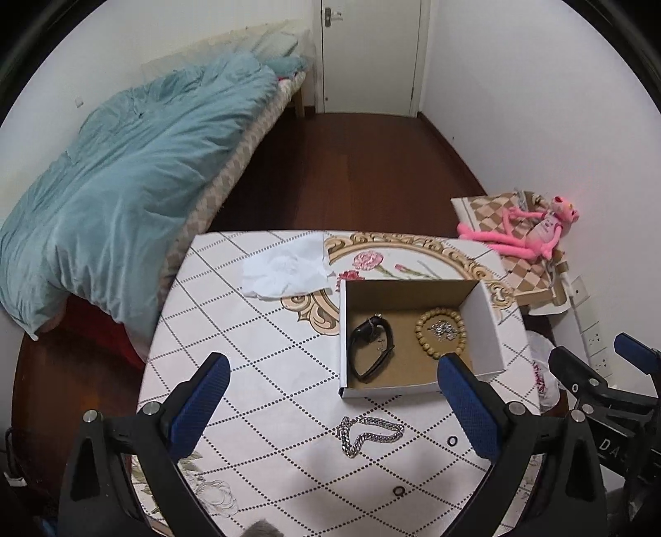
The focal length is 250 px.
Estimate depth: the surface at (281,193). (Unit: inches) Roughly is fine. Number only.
48
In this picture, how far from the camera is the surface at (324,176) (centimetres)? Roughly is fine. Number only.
130
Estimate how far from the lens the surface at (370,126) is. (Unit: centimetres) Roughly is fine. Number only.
177
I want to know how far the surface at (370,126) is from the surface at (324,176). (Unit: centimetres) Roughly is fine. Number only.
91
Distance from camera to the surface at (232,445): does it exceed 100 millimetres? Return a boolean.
true
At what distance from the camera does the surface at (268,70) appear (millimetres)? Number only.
967
